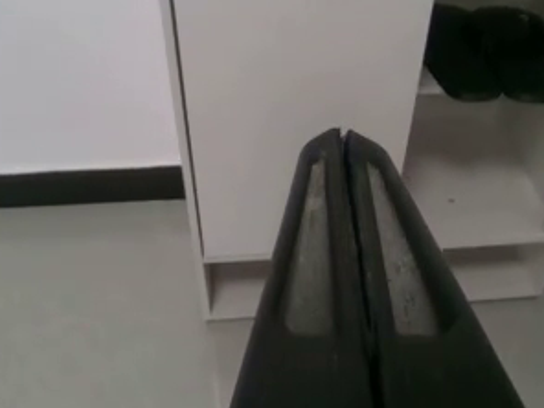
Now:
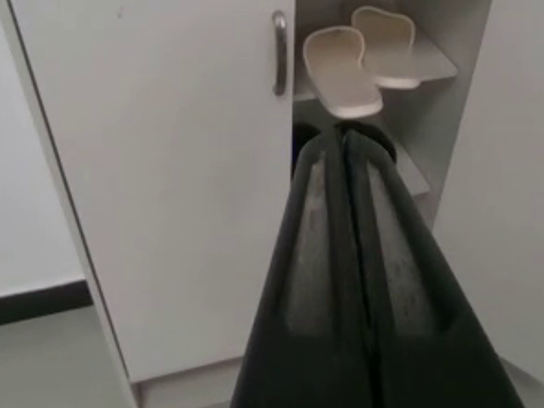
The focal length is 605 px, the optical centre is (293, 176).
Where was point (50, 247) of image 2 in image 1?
[148, 125]
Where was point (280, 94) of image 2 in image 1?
out of view
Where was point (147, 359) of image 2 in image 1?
[226, 238]
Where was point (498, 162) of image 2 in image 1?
out of view
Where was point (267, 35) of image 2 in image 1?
out of view
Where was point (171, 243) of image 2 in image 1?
[279, 69]
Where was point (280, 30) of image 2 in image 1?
out of view
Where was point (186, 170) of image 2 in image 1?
out of view
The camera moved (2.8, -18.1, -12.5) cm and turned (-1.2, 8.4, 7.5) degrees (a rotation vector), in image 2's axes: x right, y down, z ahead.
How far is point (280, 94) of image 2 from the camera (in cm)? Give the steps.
Match in image 1: out of view, so can't triangulate
Estimated depth ≈ 58.8 cm
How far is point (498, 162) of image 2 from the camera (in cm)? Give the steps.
Match in image 1: out of view, so can't triangulate
Estimated depth ≈ 71.9 cm
